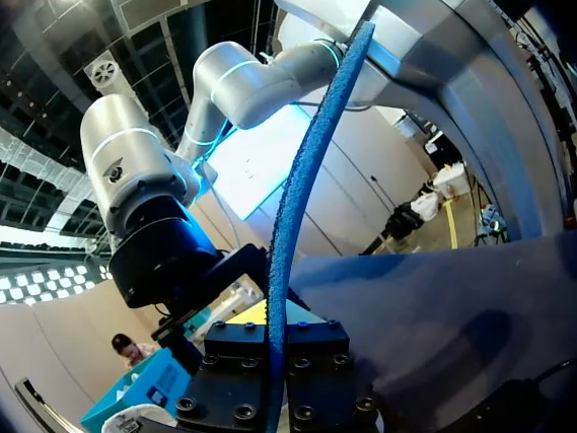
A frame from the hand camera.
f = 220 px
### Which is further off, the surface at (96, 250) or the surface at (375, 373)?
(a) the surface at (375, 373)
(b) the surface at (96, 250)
(b) the surface at (96, 250)

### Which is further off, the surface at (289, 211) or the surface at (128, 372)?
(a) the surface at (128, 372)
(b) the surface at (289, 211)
(a) the surface at (128, 372)

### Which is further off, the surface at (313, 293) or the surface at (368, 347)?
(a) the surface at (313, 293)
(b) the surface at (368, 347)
(a) the surface at (313, 293)

